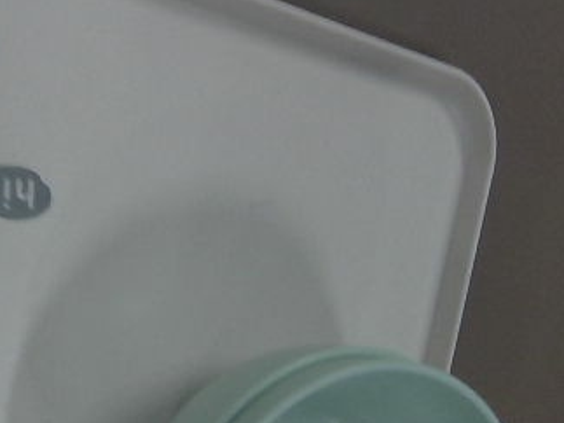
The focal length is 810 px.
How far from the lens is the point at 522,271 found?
39.7 centimetres

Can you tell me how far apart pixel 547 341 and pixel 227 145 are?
0.217 m

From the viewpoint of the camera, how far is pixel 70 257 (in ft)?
0.847

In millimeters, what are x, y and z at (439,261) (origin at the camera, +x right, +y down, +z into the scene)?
(68, 22, 362)

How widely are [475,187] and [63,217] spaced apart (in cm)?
18.8

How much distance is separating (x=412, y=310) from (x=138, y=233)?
0.139 m

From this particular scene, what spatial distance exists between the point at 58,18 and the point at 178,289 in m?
0.101

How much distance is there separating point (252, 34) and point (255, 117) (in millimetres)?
30

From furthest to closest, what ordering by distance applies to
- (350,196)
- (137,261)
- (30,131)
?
1. (350,196)
2. (137,261)
3. (30,131)

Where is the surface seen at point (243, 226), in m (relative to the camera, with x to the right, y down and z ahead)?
(-0.014, 0.005, 0.297)

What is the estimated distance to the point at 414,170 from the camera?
0.344 metres

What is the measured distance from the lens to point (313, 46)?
0.302 metres

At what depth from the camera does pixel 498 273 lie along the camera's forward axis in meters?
0.387

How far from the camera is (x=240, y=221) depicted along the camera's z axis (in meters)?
0.296

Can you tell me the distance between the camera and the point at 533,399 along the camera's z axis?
16.44 inches

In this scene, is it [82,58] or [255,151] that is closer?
[82,58]

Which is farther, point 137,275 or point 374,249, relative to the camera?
point 374,249

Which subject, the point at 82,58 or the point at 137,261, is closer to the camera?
the point at 82,58

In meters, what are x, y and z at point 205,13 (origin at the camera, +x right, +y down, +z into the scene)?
(-0.026, -0.067, 0.274)

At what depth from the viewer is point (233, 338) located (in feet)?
0.991

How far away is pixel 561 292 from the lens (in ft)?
1.373

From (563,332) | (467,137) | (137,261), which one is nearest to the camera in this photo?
(137,261)

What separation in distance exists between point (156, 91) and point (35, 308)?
0.265 feet
